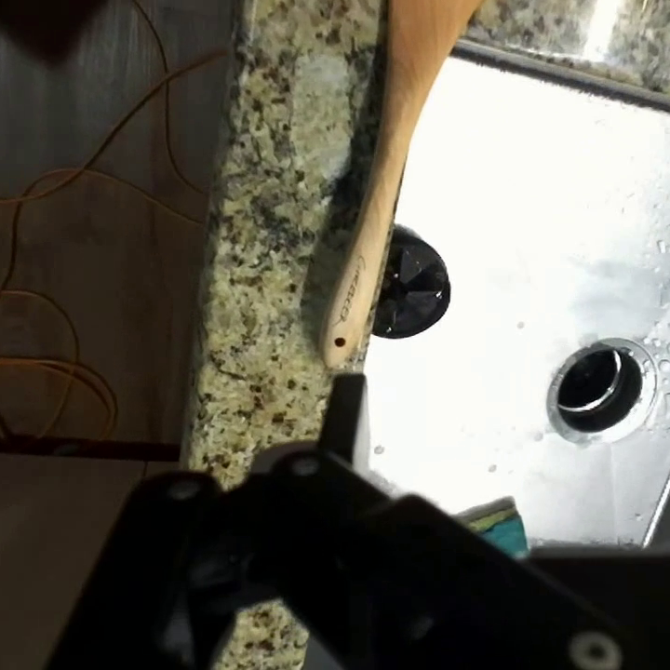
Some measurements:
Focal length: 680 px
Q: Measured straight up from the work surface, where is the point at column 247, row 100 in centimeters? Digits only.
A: 0
